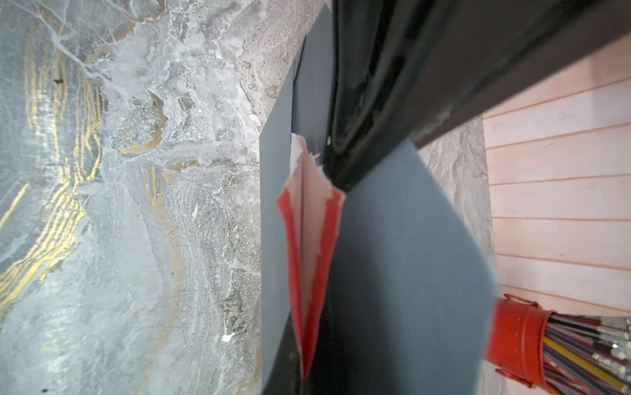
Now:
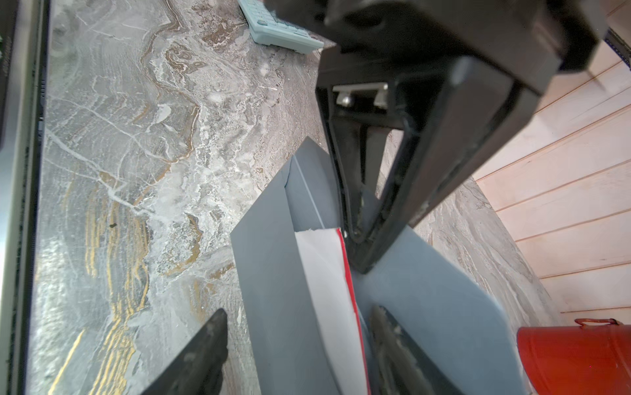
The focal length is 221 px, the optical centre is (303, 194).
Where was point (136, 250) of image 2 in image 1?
[87, 118]
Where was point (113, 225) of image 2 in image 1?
[59, 81]
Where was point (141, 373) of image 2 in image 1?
[90, 235]
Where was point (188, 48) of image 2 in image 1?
out of view
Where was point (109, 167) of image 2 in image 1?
[53, 3]
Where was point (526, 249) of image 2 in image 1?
[498, 227]
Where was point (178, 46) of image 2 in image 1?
out of view
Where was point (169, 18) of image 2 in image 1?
out of view
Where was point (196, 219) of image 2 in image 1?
[161, 102]
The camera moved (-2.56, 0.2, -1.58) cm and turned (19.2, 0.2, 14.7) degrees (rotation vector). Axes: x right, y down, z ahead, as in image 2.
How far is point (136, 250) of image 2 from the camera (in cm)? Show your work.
In image 1: (87, 118)
Lens distortion: small
With the camera's turn undone = (87, 118) rotated by (-19.2, -0.2, -14.7) degrees = (86, 250)
Disparity in x = 86 - 136 = -50 px
Pixels from centre = 86 - 303 = -217 px
Depth = (focal length · move right - pixels from centre · move ahead) / disparity = (221 · (-2.56) - (-217) · (-1.58)) / (-50) = (-565.76 - 342.86) / (-50) = -908.62 / (-50) = 18.2 cm
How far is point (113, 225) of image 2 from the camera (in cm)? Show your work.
In image 1: (59, 81)
Lens distortion: small, but non-square pixels can throw off triangulation
Estimated depth ≈ 18.0 cm
